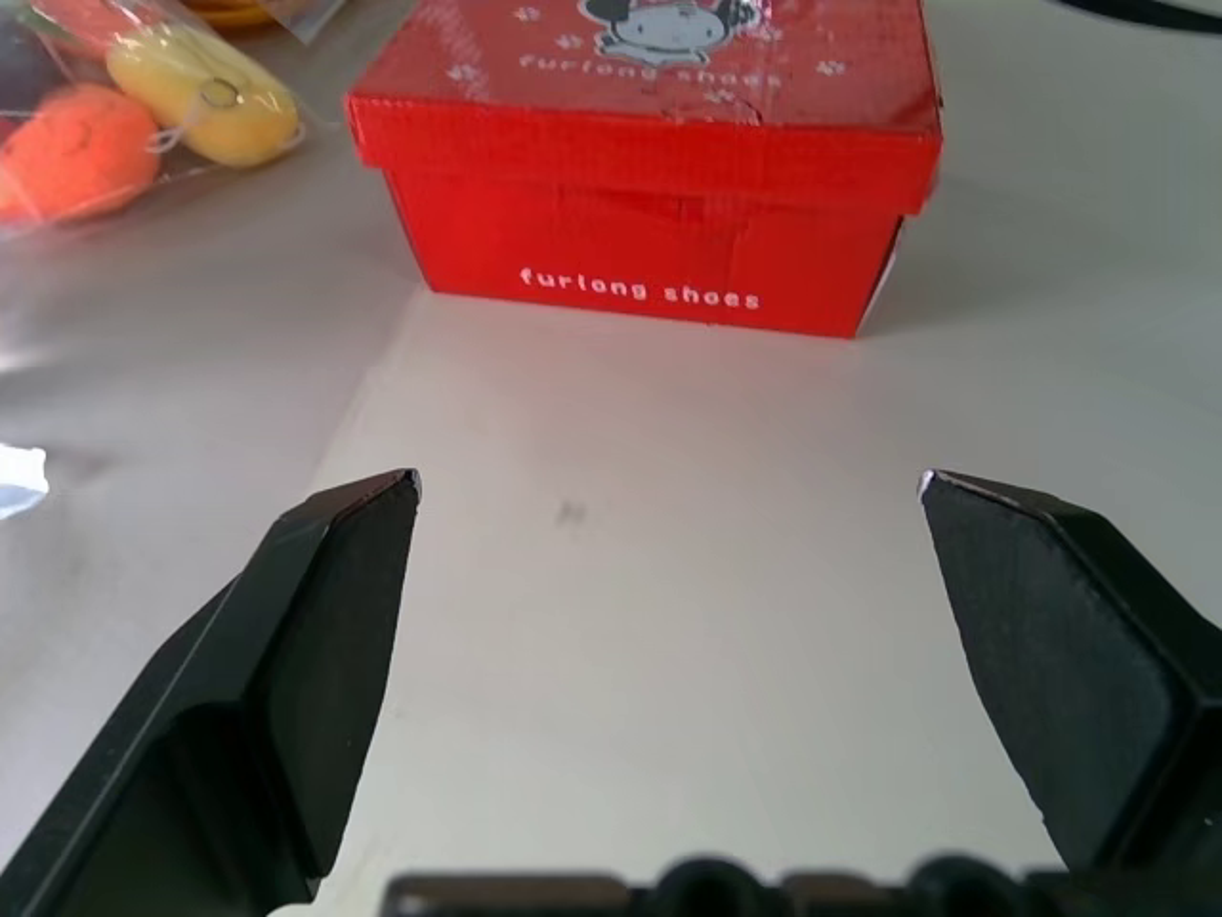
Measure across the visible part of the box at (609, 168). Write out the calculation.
True size ≈ 18.2 cm
Endpoints: (380, 168), (934, 168)
Size in pixels = 934 - 380 = 554 px
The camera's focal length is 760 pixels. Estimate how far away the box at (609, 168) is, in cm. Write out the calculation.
Distance = focal length × true size / size in pixels = 760 × 18.2 / 554 = 25.0 cm
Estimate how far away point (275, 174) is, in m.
0.355
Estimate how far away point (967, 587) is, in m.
0.093
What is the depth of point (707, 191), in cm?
24.7
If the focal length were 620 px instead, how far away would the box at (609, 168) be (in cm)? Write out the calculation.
Distance = focal length × true size / size in pixels = 620 × 18.2 / 554 = 20.4 cm
